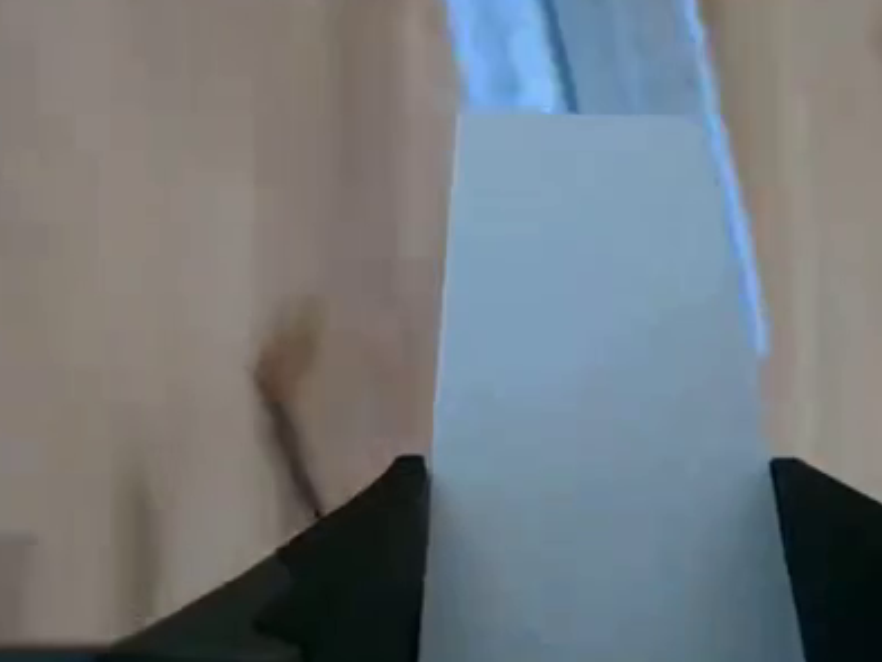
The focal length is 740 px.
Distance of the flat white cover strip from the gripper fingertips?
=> 0.6 inches
